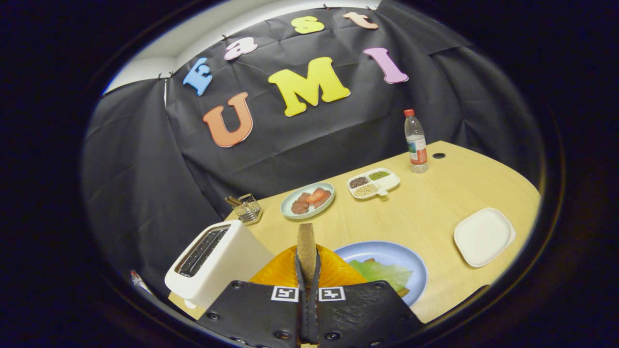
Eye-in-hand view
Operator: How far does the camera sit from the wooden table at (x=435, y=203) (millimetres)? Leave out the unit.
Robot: 294
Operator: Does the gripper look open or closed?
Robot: The gripper looks closed, with its fingers together around a thin, flat piece.
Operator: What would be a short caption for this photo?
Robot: Gripper over a table set with food
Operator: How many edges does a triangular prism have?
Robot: Nine edges
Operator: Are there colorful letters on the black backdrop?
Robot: Yes, there are.
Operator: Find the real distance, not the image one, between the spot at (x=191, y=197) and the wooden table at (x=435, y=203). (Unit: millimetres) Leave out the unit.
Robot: 1146
